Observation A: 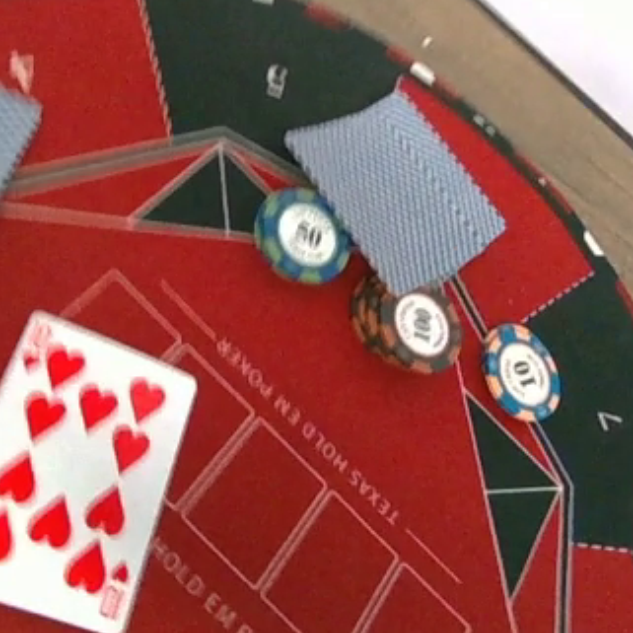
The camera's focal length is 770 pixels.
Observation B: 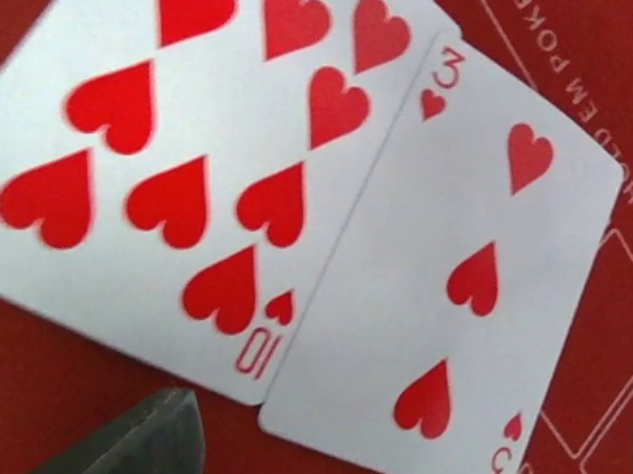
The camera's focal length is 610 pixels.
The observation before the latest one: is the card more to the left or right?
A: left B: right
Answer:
A
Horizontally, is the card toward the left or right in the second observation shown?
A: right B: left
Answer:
A
